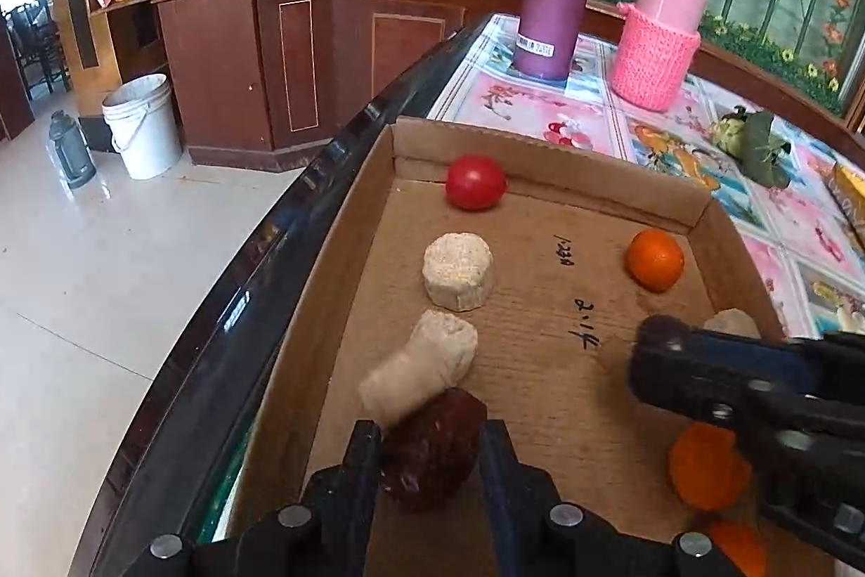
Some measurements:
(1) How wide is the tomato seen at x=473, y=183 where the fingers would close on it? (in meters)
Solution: My estimate is 0.03 m.
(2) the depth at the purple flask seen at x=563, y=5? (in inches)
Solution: 13 in or so.
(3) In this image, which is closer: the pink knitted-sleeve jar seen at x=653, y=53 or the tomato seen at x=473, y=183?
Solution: The tomato.
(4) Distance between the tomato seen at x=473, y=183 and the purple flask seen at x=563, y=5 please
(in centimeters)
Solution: That's roughly 28 cm.
